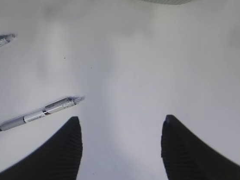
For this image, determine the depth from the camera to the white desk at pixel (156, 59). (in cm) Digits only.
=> 34.0
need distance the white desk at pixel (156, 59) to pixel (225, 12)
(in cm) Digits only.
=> 13.4
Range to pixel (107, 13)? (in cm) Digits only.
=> 33.4
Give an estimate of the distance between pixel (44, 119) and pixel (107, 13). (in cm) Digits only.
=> 20.0
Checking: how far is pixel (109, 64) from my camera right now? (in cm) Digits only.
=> 34.2
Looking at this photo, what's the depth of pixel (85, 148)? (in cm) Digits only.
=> 35.6
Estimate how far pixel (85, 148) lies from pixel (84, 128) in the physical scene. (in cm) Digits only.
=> 3.3
